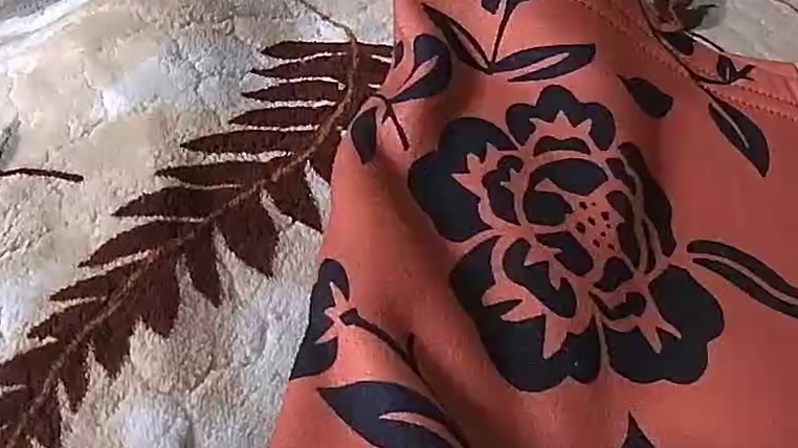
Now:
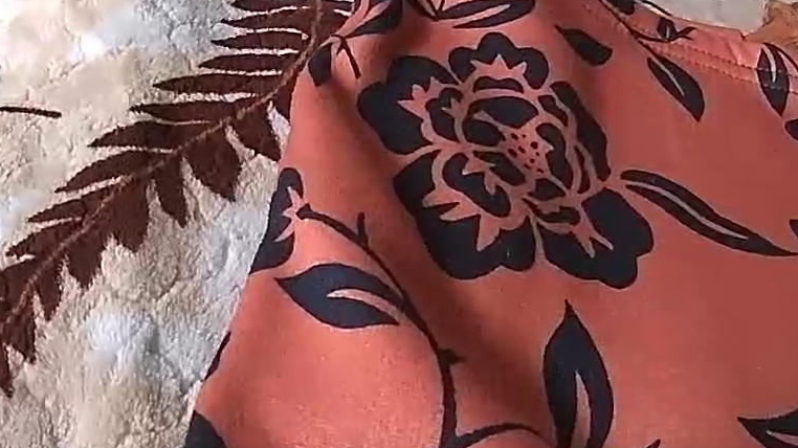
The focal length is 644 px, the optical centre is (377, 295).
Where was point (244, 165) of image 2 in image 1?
[281, 235]
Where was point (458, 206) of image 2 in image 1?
[521, 304]
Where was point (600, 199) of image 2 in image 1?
[667, 279]
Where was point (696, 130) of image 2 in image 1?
[762, 187]
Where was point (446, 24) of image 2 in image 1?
[501, 78]
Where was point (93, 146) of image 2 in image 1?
[118, 215]
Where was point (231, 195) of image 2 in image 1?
[269, 269]
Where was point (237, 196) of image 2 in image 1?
[274, 270]
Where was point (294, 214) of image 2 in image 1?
[338, 316]
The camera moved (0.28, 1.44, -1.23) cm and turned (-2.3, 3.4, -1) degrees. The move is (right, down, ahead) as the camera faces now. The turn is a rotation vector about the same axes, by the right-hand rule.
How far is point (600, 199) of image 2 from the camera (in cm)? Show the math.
Match in image 1: (667, 279)
Lens distortion: too large to triangulate
Estimated depth ≈ 15.2 cm
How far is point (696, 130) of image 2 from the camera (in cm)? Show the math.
Match in image 1: (762, 187)
Lens distortion: too large to triangulate
Estimated depth ≈ 16.9 cm
